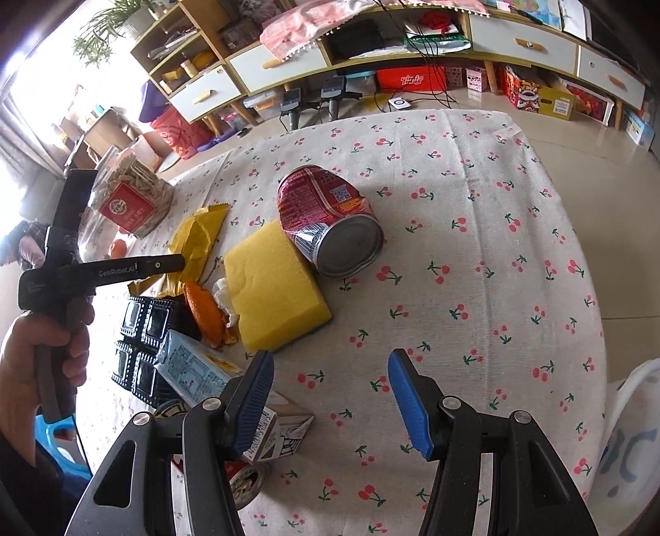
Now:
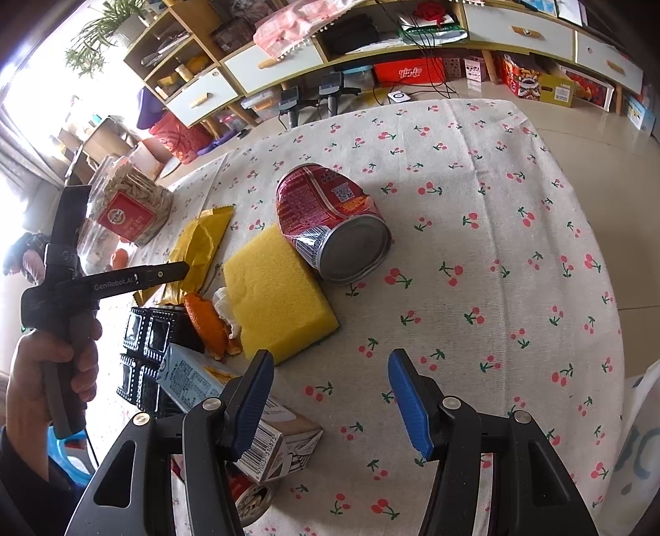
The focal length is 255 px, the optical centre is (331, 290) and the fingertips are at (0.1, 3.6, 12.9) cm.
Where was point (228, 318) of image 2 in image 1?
[227, 308]
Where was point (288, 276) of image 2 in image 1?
[286, 269]
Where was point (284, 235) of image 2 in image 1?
[283, 231]
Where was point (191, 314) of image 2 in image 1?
[191, 302]
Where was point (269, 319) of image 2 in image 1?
[266, 309]
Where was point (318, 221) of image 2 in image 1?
[316, 219]
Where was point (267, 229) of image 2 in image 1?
[267, 225]
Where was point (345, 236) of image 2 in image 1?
[341, 234]
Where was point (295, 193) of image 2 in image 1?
[296, 192]
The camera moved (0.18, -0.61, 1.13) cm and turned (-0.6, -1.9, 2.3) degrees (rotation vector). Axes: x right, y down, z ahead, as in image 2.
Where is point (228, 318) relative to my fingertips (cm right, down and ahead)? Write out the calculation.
In image 1: (227, 308)
Lens distortion: too large to triangulate
Estimated depth: about 17.5 cm
Right of the camera: about -7.5 cm
Down from the camera: about 2.1 cm
From the fingertips = (right, down, depth) - fingertips = (-7.5, 2.1, 17.5) - (0.1, 3.6, 12.9) = (-7.6, -1.5, 4.6) cm
If I closed now, would that point be between the fingertips? no
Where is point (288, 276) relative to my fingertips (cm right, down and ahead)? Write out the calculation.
In image 1: (286, 269)
Lens distortion: small
Corrected for the turn = (286, 269) rotated by (0.6, 1.9, -2.3) degrees = (294, 268)
Disparity in y = 268 - 276 = -8 px, too small to triangulate
Estimated depth: about 15.5 cm
Right of the camera = (x - centre x) * depth / focal length = (288 - 331) * 15.5 / 255 = -2.6 cm
Down from the camera = (y - centre y) * depth / focal length = (276 - 290) * 15.5 / 255 = -0.9 cm
From the fingertips = (right, down, depth) - fingertips = (-2.6, -0.9, 15.5) - (0.1, 3.6, 12.9) = (-2.7, -4.5, 2.6) cm
If I closed now, would that point be between the fingertips? no
